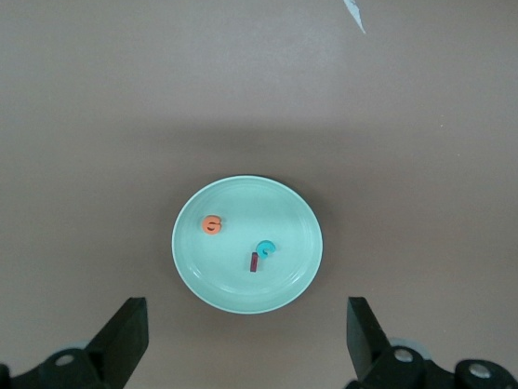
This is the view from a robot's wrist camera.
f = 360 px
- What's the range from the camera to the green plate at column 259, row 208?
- About 48.2 centimetres
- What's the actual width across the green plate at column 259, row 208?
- About 19.6 centimetres
